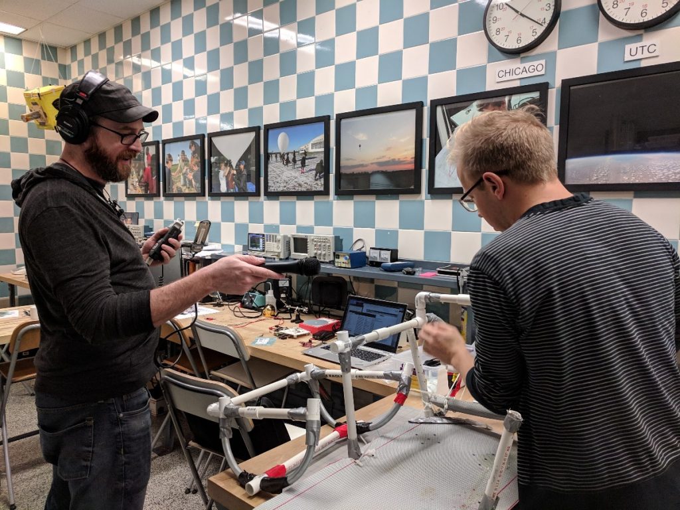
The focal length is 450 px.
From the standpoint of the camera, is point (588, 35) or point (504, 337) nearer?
point (504, 337)

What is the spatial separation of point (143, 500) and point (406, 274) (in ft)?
5.05

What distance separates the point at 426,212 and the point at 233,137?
1763 millimetres

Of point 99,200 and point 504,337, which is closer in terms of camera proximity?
point 504,337

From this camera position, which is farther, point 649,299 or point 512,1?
point 512,1

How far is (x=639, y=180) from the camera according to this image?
189cm

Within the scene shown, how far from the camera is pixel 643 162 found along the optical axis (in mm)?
1874

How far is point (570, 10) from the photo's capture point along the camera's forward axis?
2035 millimetres

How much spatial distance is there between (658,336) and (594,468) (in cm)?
27

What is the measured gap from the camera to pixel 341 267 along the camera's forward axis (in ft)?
8.52

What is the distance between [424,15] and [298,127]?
1.05m

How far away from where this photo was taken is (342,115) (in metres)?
2.83

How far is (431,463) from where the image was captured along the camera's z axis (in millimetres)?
1117

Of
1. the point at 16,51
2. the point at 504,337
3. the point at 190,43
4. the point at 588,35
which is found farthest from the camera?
the point at 16,51

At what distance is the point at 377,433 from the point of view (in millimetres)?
1297

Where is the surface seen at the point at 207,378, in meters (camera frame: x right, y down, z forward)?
(-0.72, 0.67, 2.43)

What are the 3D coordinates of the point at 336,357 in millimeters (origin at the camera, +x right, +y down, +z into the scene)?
(-17, 465, 2035)

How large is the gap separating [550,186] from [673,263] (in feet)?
0.98

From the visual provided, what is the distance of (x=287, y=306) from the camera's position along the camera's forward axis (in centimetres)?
304

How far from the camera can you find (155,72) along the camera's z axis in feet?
13.8

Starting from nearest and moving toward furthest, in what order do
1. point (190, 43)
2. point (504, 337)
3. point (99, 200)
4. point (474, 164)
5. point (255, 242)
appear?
point (504, 337)
point (474, 164)
point (99, 200)
point (255, 242)
point (190, 43)

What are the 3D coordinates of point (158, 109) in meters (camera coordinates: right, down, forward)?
(-1.70, -1.36, 4.20)

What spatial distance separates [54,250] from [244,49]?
9.26ft
